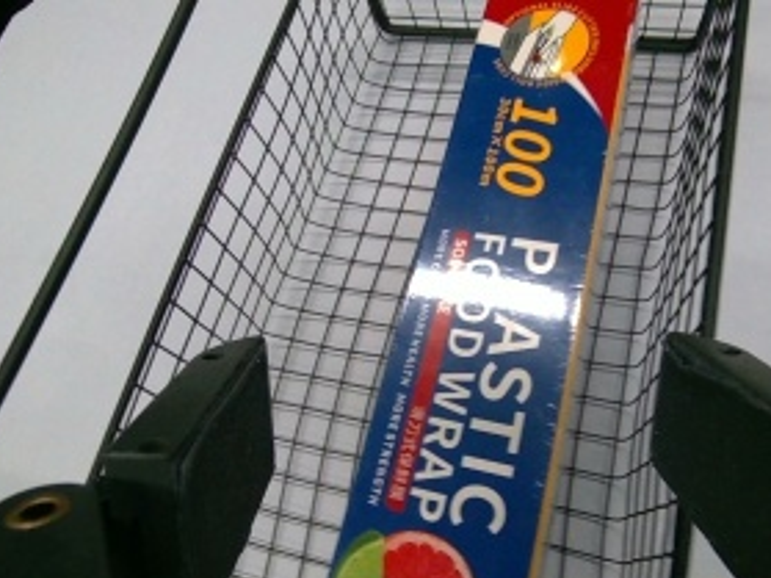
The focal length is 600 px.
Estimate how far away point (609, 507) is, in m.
0.202
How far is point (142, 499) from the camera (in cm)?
6.3
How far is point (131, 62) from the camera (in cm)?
32.9
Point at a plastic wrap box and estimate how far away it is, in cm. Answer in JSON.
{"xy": [520, 275], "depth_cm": 17.5}
